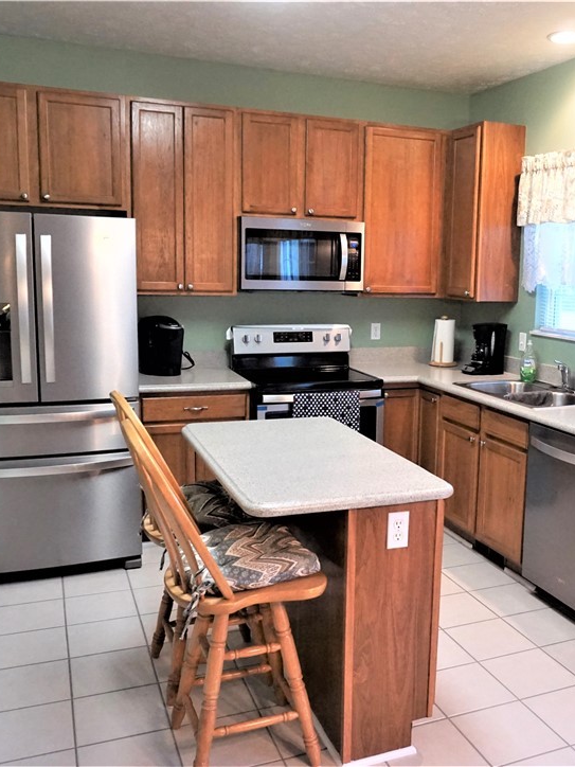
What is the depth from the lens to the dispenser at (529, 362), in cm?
456.9
